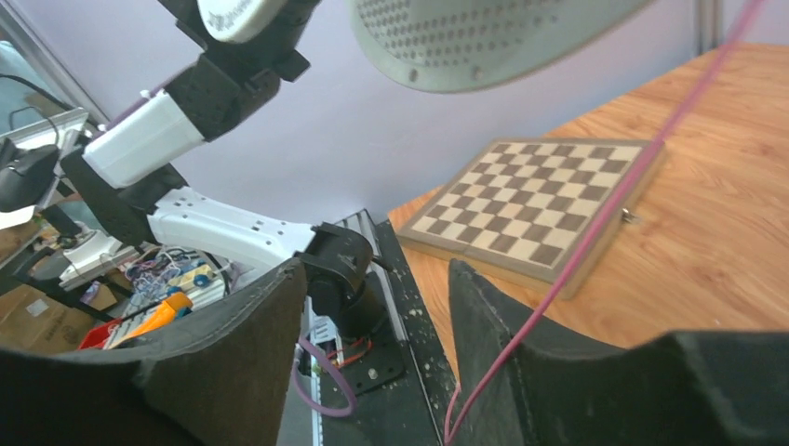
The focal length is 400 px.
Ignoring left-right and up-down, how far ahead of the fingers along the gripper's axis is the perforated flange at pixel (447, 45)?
It's 3.5 cm.

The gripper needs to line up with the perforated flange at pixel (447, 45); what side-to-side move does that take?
Probably 2.3 cm to the right.

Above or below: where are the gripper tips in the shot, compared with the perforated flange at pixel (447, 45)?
The gripper tips appear below the perforated flange at pixel (447, 45) in the shot.

